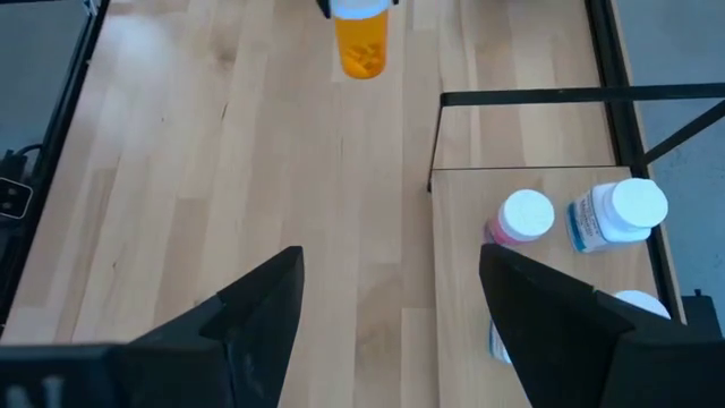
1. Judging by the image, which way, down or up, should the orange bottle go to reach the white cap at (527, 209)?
down
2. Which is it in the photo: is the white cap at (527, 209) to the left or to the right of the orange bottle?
right
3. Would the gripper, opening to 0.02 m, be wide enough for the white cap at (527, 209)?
No
